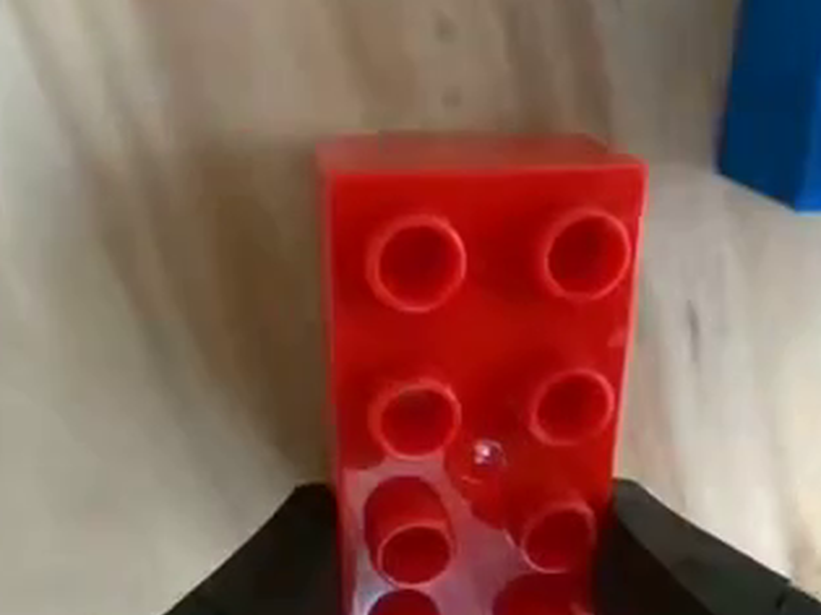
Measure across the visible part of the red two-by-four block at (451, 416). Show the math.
True size ≈ 3.0 cm
Opposite edges: (334, 416), (619, 416)
Size in the image = 619 − 334 = 285 px
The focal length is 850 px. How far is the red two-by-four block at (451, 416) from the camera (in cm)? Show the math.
Distance = focal length × true size / size in the image = 850 × 3.0 / 285 = 8.9 cm
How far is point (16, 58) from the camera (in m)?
0.10
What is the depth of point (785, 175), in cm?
9.7
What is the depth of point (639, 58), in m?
0.10
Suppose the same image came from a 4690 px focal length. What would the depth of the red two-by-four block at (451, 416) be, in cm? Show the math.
Distance = focal length × true size / size in the image = 4690 × 3.0 / 285 = 49.4 cm
